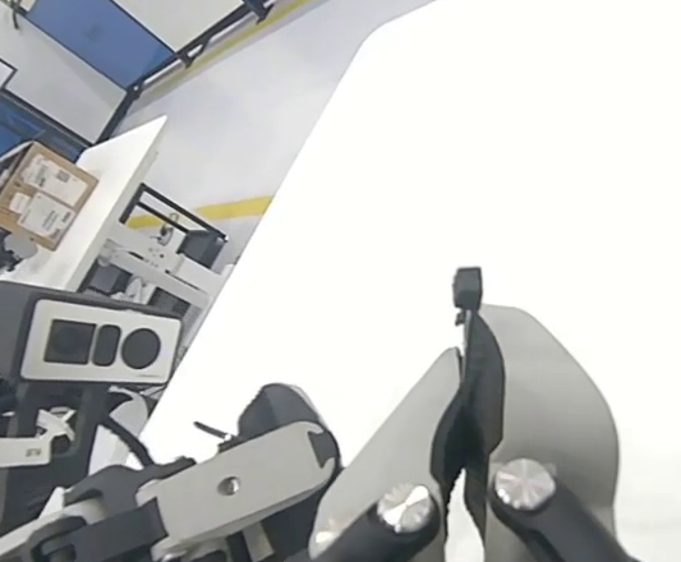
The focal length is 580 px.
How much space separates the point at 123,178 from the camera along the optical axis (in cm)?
139.7

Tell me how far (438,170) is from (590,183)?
0.149 metres

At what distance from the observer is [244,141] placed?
10.320ft

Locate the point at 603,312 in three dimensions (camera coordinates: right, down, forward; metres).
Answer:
(0.136, 0.016, 0.271)

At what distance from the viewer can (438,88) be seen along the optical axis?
513 mm

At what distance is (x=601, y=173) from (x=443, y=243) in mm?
120

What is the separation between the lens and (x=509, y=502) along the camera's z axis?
3.13 inches

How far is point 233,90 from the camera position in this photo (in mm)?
3694

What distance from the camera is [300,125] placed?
8.935ft

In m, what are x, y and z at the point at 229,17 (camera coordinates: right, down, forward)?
(-0.593, -1.622, 4.134)

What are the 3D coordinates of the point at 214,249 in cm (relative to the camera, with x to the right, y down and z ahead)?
(-46.5, -10.7, 261.0)

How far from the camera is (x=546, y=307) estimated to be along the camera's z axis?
302 mm

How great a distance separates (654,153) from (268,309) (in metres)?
0.357

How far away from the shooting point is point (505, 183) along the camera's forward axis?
38.0 cm

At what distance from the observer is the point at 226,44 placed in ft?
13.928

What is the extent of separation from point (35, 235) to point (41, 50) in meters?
4.041

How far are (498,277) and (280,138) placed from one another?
100.99 inches
